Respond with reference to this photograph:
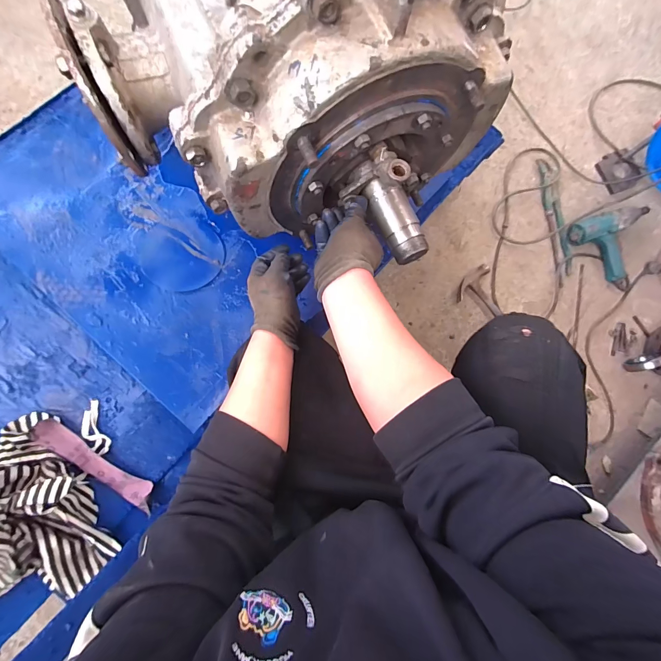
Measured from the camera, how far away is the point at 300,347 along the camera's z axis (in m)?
0.53

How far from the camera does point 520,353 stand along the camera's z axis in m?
0.46

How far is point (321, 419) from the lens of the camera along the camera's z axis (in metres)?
0.51

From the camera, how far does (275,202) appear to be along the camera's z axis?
498 millimetres

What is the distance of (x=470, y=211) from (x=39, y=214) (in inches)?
42.29

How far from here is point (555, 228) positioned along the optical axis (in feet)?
3.40

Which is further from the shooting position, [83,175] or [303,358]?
[83,175]

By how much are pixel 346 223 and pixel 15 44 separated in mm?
1346

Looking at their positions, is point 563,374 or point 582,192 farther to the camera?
point 582,192

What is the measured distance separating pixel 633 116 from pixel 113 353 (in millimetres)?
1703

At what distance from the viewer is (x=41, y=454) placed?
0.60 meters

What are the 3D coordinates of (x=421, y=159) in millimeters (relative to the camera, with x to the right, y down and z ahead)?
(145, -272, 546)

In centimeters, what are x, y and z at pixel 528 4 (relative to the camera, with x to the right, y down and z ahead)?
(67.3, -110.6, 116.4)

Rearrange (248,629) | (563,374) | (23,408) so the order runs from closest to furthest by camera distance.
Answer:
(248,629)
(563,374)
(23,408)

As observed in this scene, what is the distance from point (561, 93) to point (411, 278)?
83.1 cm

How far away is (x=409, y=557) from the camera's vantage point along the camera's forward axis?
281mm

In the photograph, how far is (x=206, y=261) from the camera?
28.33 inches

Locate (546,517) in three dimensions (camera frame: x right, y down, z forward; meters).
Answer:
(0.156, 0.135, 0.247)

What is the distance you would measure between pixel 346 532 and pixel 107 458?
0.51 meters

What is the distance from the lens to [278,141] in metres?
0.41

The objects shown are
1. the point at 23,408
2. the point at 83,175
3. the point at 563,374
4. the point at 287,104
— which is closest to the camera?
the point at 287,104

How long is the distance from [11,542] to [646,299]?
1595mm
